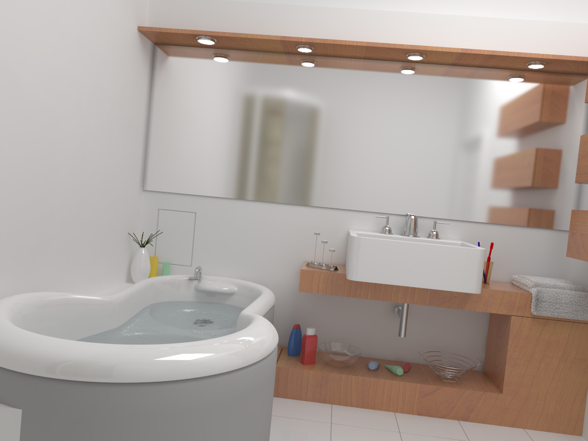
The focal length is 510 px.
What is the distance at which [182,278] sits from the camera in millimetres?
2960

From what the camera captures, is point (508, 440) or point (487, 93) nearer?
point (508, 440)

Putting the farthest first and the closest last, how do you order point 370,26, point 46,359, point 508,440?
point 370,26 > point 508,440 > point 46,359

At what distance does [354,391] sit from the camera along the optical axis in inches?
107

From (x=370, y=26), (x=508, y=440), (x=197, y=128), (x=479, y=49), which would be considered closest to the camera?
(x=508, y=440)

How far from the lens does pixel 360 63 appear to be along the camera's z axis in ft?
9.79

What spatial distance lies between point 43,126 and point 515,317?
239 centimetres

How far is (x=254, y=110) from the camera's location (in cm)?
305

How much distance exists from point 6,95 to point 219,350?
1192 mm

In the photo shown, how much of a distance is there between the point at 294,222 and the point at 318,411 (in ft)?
3.53

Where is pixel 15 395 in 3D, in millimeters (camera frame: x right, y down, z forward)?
(-710, 448, 1300)

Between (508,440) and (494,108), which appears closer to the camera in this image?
(508,440)

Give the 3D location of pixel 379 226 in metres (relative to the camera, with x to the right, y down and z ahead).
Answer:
(0.51, 0.04, 3.02)

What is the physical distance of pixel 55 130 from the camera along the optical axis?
6.96 feet

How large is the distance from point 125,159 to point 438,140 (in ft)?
5.88

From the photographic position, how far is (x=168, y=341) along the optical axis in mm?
2140

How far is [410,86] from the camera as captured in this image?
9.73 feet

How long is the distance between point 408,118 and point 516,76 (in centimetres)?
65

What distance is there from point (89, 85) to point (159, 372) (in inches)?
62.3

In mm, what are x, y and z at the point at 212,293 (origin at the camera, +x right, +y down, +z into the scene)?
(-481, 427, 2996)

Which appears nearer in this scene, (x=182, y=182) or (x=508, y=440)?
(x=508, y=440)

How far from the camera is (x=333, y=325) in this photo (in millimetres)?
3072

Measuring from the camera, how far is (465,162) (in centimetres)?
296
